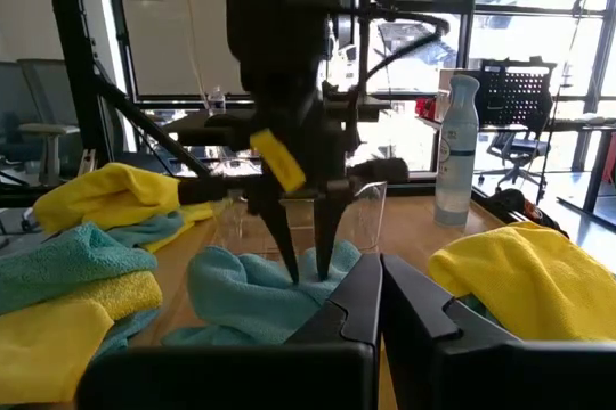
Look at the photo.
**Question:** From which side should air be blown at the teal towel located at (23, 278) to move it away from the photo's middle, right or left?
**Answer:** Right.

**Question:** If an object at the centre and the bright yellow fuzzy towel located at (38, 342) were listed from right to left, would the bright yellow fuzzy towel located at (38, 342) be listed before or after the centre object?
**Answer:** After.

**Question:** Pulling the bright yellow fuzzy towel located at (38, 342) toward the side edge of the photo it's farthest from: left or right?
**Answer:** Right.

